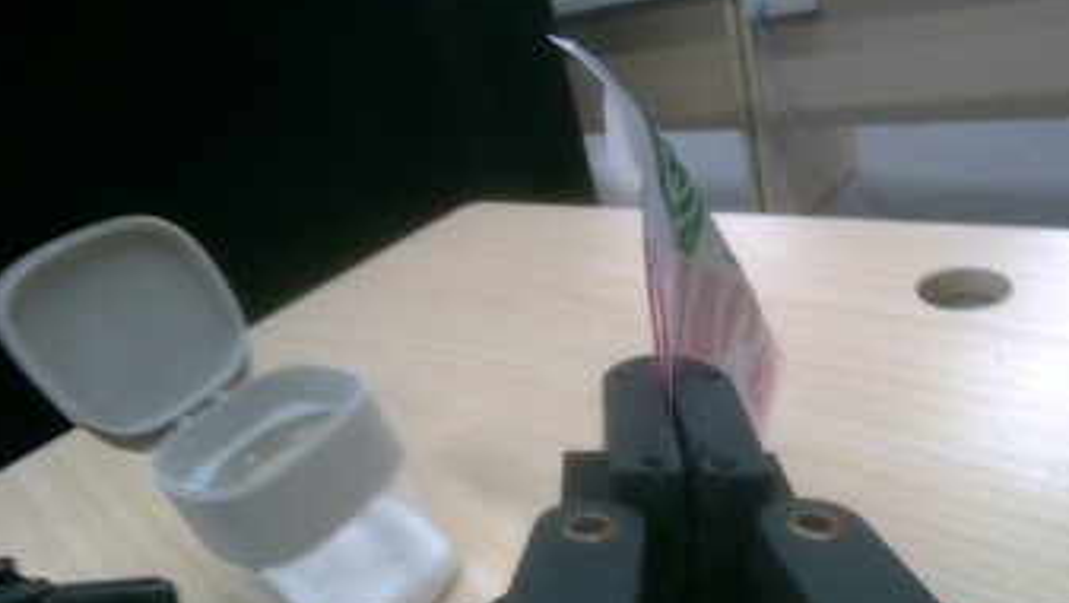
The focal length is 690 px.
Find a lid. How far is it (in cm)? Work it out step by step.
Position in the image: (118, 322)
Edge pixels: (58, 238), (187, 411)
Size in the image = √((187 − 58)² + (411 − 238)²) = 216 px
Real size ≈ 7.7 cm
Distance = focal length × real size ÷ size in the image = 690 × 7.7 ÷ 216 = 24.6 cm
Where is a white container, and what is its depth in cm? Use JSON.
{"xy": [280, 468], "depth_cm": 22.9}
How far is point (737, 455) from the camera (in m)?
0.081
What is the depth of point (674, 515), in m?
0.078
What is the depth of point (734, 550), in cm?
7.7
